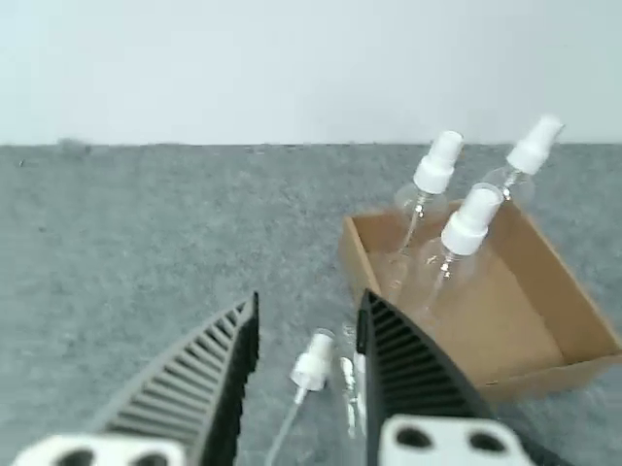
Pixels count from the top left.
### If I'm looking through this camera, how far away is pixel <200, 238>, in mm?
395 millimeters

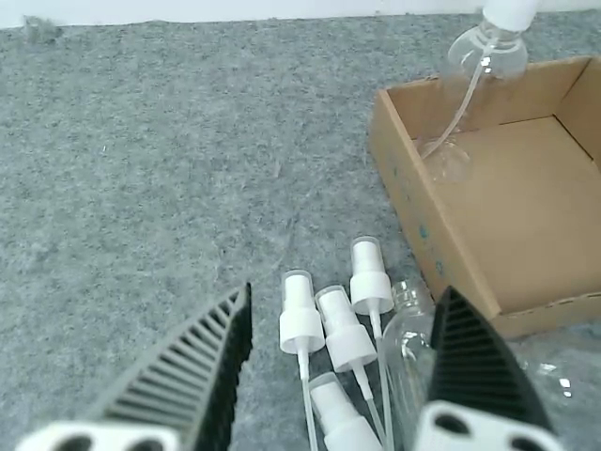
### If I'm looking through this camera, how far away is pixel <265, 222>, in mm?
326 millimeters

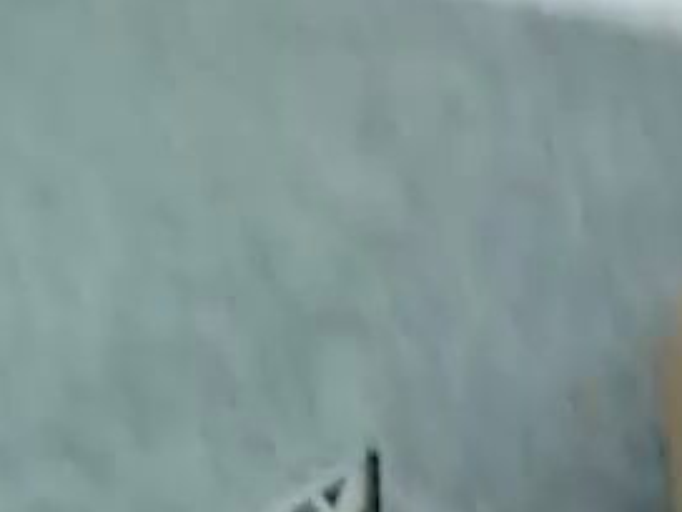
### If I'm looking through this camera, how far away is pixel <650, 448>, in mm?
358 millimeters

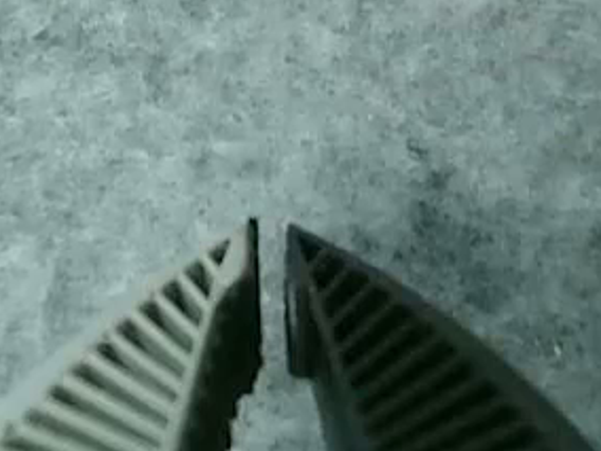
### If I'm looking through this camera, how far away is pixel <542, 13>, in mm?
166 millimeters

